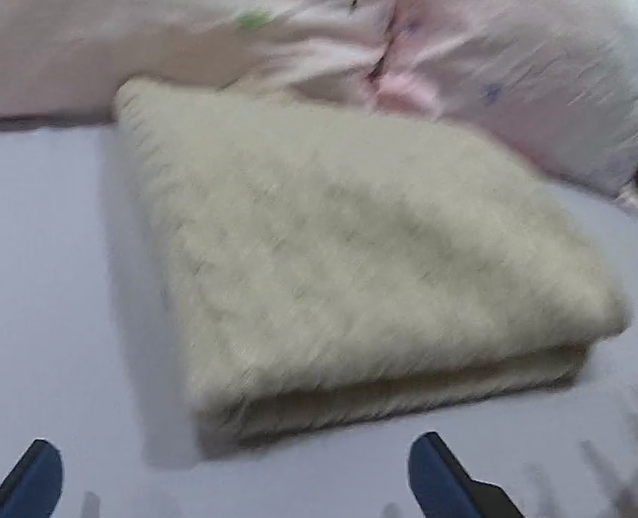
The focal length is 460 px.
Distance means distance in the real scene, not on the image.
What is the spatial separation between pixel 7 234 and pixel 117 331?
0.077 metres

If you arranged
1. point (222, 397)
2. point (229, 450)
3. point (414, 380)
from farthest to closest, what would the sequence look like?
point (414, 380) > point (229, 450) > point (222, 397)

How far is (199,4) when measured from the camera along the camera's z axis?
251 millimetres

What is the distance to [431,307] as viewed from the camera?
0.155m

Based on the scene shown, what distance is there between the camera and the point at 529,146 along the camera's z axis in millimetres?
442

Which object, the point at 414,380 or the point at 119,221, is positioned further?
the point at 119,221

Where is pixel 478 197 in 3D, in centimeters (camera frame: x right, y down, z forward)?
(7.6, -3.0, 20.8)

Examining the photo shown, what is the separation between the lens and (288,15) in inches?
11.24

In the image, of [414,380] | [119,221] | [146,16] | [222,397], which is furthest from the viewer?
[146,16]

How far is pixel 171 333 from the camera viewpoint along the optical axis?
160 mm

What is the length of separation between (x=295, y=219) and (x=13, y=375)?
0.358ft

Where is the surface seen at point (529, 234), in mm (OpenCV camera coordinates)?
(102, -14, 204)

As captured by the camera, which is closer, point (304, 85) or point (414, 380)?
point (414, 380)

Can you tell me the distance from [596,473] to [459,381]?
0.311 ft

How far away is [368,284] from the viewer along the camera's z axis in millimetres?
148

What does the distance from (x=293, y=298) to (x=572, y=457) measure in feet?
0.515

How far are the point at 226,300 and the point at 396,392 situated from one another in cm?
7.4

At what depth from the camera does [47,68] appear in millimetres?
228

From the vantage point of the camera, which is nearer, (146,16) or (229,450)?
(229,450)

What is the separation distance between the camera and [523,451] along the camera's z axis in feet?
0.562

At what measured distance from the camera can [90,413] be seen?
12.5cm

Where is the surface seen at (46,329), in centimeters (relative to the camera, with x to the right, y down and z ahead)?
(-9.7, 2.3, 14.3)

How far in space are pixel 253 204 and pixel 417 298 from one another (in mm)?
63
